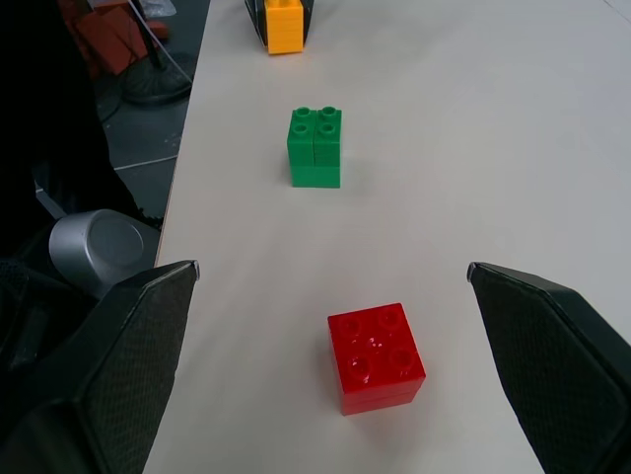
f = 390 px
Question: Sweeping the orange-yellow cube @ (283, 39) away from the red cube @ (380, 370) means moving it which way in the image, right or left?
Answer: left

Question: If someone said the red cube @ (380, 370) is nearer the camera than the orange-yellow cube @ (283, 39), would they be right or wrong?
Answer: right

